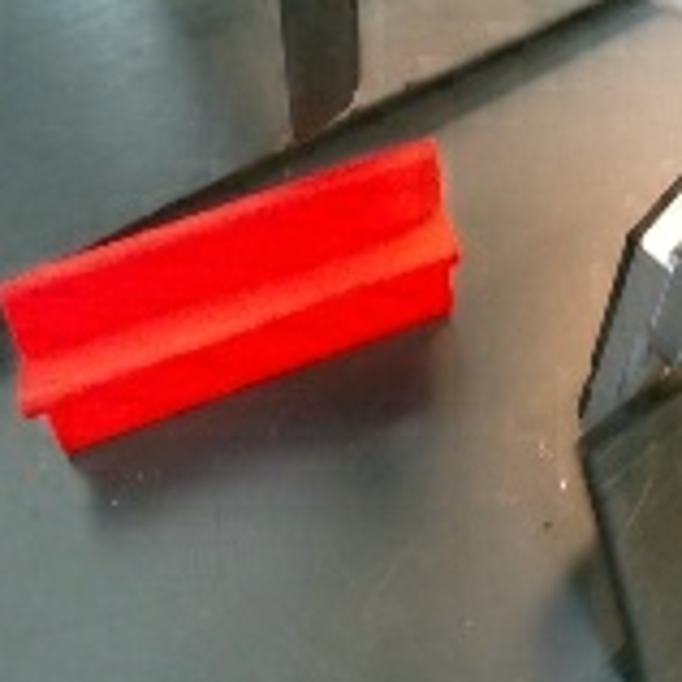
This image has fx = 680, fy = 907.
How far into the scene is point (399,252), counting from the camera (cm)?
Roughly 15.9 cm
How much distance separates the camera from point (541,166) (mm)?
Roughly 201 mm
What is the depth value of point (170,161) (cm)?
Roughly 19.6 cm
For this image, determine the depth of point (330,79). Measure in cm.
Roughly 16.9 cm
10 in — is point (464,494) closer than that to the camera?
Yes
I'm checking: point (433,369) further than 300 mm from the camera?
No
